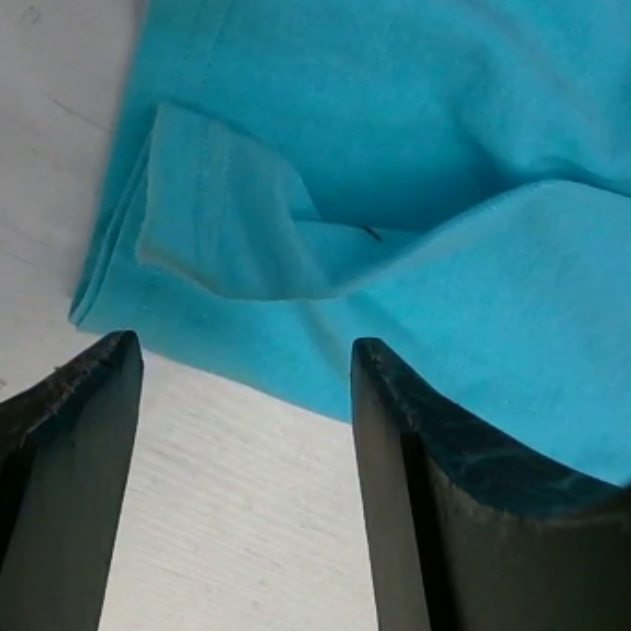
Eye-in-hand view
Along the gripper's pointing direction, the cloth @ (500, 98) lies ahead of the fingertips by 0.07 m.
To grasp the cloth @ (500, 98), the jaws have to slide right.
